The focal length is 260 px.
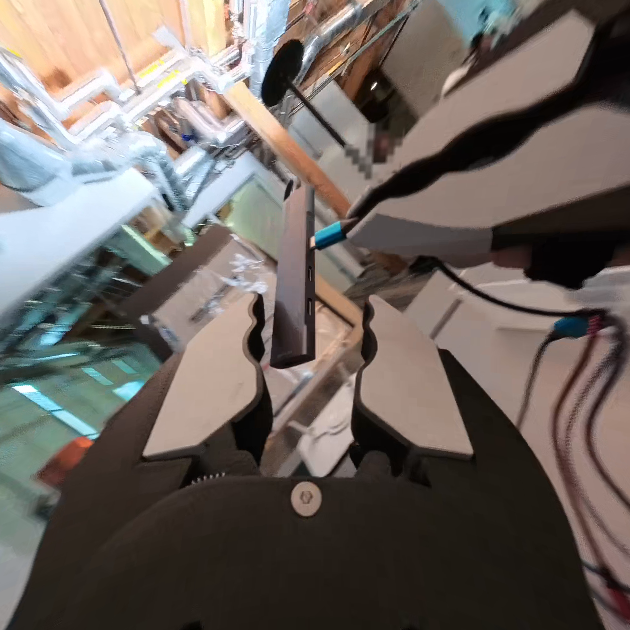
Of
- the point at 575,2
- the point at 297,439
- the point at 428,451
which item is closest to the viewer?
the point at 428,451

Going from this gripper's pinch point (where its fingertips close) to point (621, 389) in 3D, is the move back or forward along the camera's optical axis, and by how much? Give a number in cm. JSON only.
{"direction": "forward", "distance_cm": 11.1}

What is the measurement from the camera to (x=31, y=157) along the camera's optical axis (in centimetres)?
183.4

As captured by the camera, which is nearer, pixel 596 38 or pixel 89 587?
pixel 89 587

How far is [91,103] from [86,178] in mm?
766

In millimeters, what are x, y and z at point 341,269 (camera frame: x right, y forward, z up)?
(455, 4552, 783)

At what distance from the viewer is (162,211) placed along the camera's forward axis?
2.776 meters

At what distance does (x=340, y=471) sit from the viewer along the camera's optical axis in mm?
458

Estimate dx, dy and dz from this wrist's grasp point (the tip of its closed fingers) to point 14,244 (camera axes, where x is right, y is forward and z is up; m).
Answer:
(-2.461, 2.019, 0.564)

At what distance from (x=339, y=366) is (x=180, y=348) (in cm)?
30.3

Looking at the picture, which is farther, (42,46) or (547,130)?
(42,46)

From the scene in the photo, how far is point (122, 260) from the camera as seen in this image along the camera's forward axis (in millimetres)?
3861

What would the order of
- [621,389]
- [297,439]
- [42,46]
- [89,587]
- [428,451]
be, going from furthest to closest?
[42,46] → [297,439] → [621,389] → [428,451] → [89,587]

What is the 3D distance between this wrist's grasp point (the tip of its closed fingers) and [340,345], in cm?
33.7

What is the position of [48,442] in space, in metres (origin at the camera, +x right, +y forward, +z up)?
(-3.758, 3.726, -1.797)

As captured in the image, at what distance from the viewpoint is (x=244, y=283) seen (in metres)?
0.511

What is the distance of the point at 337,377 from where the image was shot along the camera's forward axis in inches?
58.35

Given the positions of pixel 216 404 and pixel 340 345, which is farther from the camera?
pixel 340 345

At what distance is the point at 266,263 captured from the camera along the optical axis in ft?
1.711

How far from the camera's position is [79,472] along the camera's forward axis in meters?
0.058

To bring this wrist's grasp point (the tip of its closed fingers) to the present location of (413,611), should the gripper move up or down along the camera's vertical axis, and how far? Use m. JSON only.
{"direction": "down", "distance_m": 0.052}

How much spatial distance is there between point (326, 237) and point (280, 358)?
0.194 ft

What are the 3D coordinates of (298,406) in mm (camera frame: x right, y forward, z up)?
(-27, 446, -155)

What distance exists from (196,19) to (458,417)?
349.8 cm

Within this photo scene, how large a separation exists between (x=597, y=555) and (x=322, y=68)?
6.242 metres

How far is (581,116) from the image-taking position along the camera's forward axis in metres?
0.075

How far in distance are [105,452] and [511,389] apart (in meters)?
0.411
